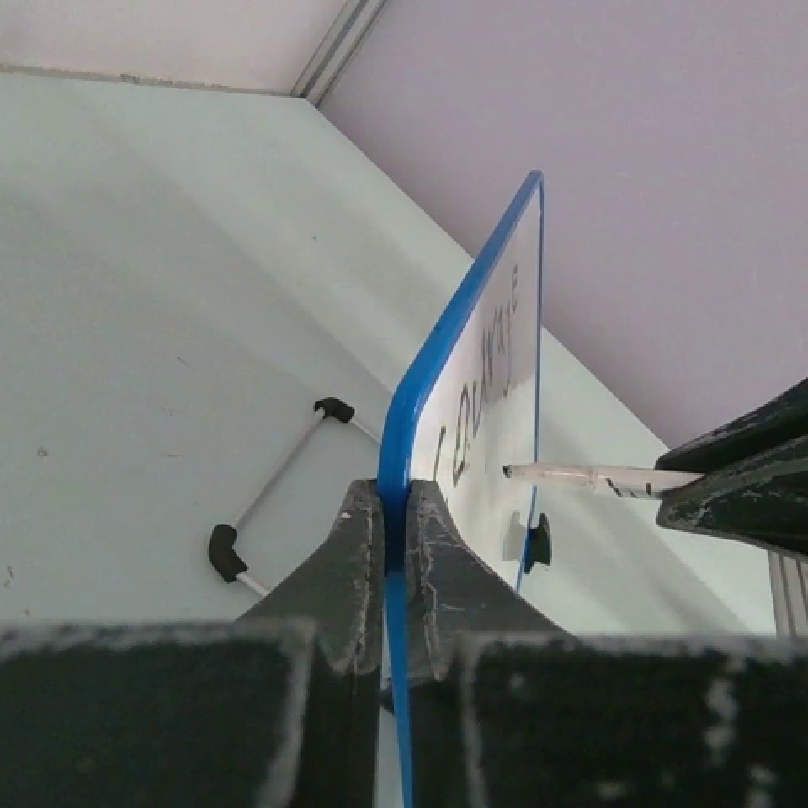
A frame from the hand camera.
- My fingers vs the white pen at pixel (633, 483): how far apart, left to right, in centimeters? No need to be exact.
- 8 cm to the right
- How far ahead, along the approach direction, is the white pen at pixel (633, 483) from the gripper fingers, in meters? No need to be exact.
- About 0.05 m
